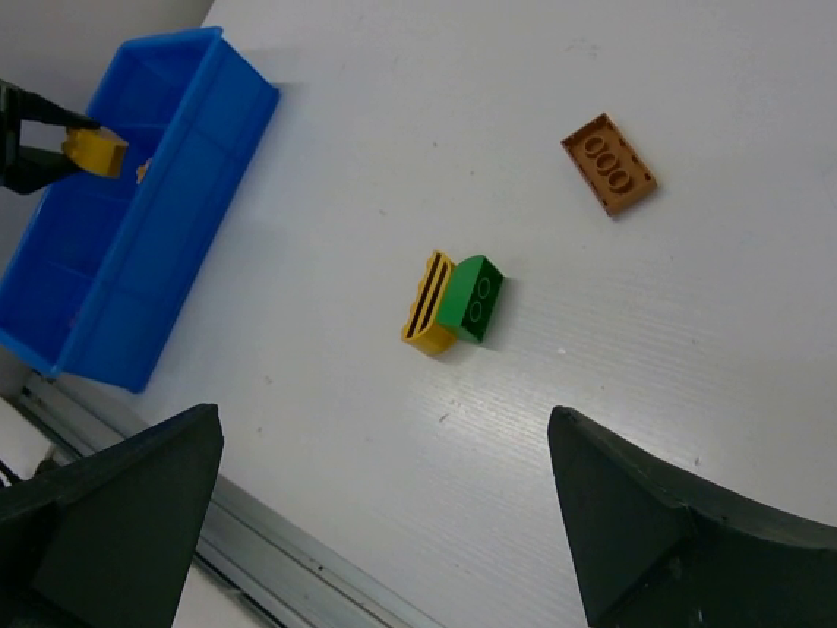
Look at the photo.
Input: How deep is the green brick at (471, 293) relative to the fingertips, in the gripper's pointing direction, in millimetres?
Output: around 166 millimetres
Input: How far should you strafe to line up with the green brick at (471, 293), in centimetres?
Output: right: 4.5 centimetres
